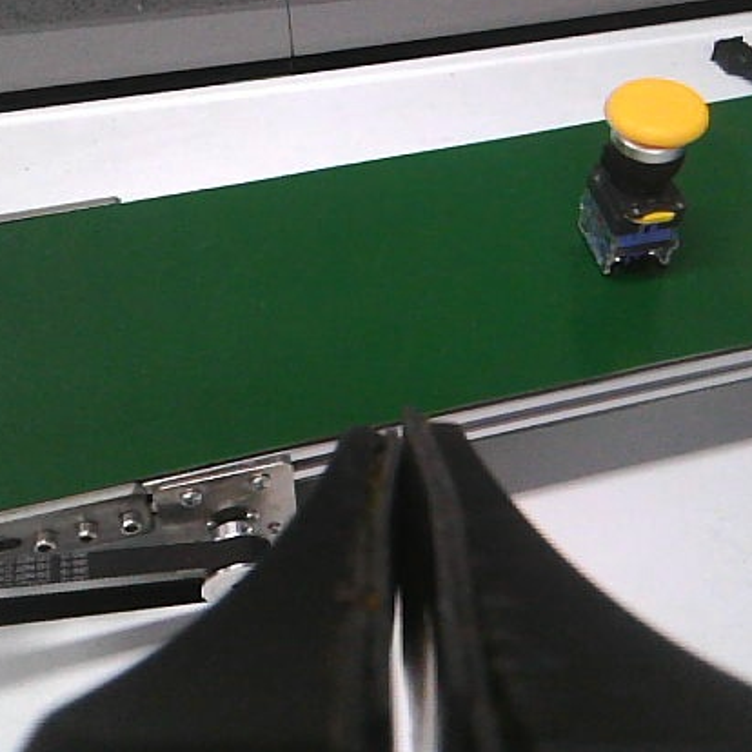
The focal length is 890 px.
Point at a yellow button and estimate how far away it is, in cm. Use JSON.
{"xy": [658, 111], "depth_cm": 32.0}
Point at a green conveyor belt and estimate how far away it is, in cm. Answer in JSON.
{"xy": [142, 338], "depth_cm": 35.6}
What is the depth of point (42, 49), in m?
0.55
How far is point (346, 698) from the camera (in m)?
0.06
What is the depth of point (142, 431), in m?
0.33
